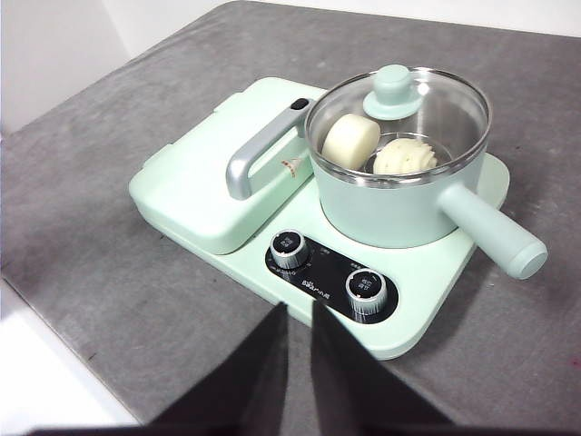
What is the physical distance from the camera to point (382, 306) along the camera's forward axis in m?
0.34

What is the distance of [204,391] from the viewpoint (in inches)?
3.00

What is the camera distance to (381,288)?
0.33 metres

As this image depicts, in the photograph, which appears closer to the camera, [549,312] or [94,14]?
[549,312]

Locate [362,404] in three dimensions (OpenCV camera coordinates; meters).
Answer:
(0.011, 0.033, 0.071)

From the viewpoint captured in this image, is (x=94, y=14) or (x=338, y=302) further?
(x=94, y=14)

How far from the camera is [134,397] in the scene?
15.14 inches

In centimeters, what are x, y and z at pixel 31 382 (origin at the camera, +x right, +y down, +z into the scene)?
(-26.9, 16.8, 41.3)

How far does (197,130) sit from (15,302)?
30.0 cm

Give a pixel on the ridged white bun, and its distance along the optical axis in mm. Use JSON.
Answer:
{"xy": [405, 155], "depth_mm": 365}

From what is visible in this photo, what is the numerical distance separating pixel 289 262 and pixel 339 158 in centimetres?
11.0

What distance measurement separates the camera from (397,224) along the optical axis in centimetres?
35.0

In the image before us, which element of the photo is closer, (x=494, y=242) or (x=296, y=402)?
(x=494, y=242)

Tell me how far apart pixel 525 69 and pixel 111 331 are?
0.67 meters

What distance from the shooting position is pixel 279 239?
38.4 cm

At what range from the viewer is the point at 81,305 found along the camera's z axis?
0.47m

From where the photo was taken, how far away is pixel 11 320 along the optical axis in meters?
0.47

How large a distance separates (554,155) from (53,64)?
4.747 feet

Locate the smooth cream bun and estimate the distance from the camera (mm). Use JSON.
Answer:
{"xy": [351, 138], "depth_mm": 388}
